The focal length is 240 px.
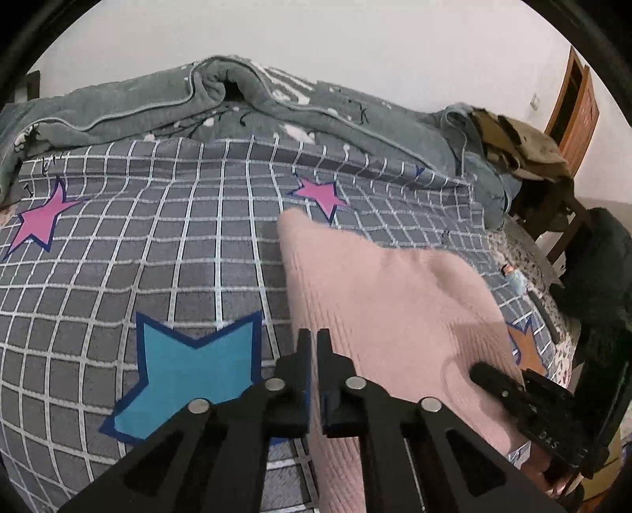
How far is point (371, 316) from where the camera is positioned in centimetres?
17.6

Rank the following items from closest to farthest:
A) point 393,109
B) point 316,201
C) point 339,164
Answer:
point 316,201 → point 339,164 → point 393,109

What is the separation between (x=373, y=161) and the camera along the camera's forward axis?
0.421 meters

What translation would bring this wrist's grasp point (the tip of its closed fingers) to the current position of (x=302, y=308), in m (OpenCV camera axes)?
(-0.007, -0.011, 0.041)

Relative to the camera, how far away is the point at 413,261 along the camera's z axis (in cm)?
24.5

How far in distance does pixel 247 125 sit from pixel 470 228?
52.9 cm

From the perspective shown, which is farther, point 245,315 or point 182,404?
point 245,315

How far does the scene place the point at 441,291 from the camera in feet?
0.702

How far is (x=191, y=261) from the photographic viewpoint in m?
0.228

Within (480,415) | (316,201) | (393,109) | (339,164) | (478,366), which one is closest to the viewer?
(480,415)

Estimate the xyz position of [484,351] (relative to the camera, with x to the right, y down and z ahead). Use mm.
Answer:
(143, 64, 158)

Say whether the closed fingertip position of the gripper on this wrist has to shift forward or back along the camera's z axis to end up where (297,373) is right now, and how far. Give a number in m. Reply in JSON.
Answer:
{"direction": "back", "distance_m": 0.046}

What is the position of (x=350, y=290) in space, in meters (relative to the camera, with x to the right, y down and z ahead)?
(0.030, 0.013, 0.190)

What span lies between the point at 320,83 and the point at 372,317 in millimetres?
601

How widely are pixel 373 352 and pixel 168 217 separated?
0.277m

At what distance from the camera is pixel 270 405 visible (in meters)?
0.070

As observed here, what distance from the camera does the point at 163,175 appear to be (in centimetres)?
31.5

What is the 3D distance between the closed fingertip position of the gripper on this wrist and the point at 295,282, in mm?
66

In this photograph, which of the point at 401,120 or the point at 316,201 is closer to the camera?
the point at 316,201

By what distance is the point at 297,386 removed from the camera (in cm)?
7.8

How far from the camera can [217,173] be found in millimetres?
351

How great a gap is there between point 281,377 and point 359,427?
0.033m

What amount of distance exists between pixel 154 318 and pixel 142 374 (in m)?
0.052

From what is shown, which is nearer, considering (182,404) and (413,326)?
(182,404)

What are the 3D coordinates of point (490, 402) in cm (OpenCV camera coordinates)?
(13.6, 9.8, 12.9)

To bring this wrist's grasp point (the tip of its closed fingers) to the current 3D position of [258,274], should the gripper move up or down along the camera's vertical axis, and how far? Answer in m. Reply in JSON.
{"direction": "up", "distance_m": 0.035}

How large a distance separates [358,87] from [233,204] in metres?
0.668
